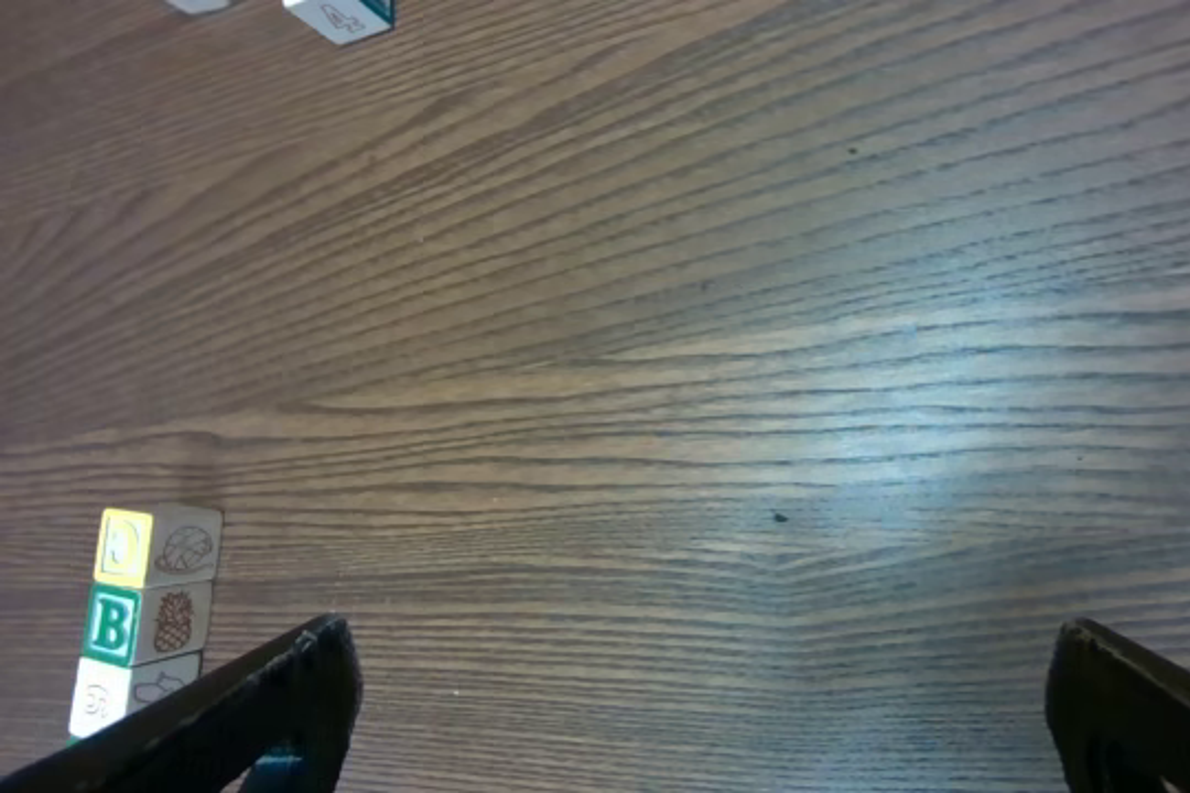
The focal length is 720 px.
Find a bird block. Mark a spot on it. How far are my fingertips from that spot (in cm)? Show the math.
Where the fingertips would meet: at (697, 655), depth ≈ 9.5 cm
Bird block: at (148, 624), depth ≈ 28.1 cm
Ahead = object depth - fingertip depth = 28.1 - 9.5 = 18.6 cm
Right of the fingertips ≈ -21.8 cm
Down from the fingertips ≈ 5.7 cm
Straight-line distance = √(ahead² + right² + down²) = √(18.6² + (-21.8)² + 5.7²) = 29.2 cm
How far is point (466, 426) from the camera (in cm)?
27.3
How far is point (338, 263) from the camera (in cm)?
30.3
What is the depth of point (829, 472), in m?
0.226
